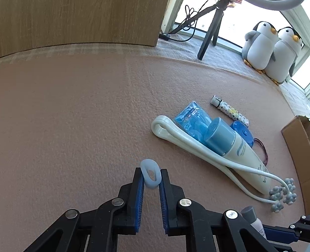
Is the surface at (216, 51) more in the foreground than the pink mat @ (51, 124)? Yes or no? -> No
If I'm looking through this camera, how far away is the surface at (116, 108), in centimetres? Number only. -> 18.7
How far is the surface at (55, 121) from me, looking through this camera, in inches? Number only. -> 6.0
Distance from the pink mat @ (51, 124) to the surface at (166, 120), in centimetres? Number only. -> 13.6
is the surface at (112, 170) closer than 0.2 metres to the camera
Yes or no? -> Yes
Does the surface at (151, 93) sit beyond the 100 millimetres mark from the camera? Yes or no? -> Yes
